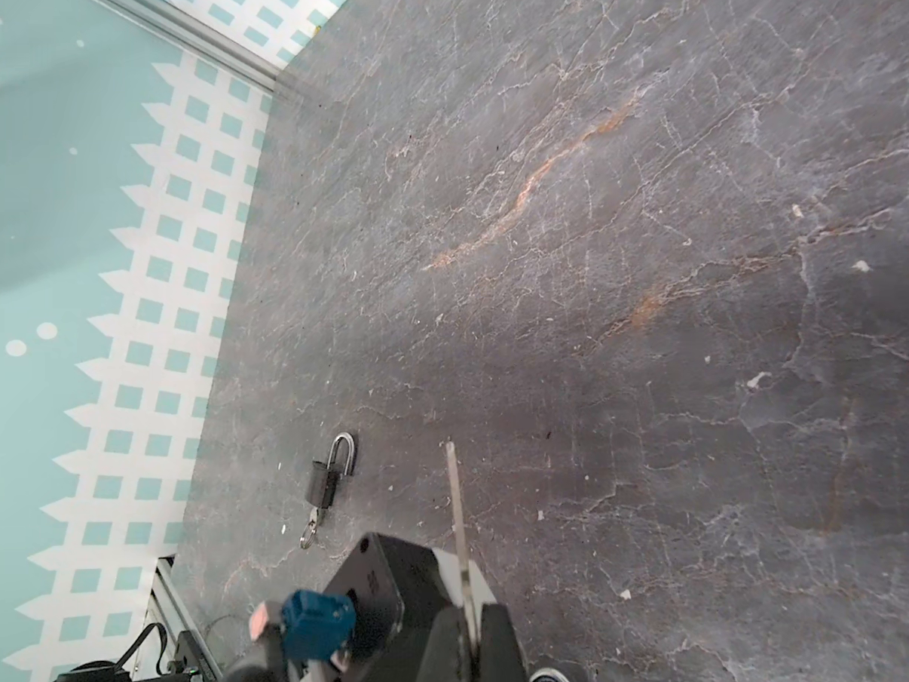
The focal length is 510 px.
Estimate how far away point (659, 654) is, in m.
0.19
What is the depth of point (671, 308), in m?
0.22
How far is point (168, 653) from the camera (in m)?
0.63
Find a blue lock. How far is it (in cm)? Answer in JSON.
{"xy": [318, 618], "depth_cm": 12.5}
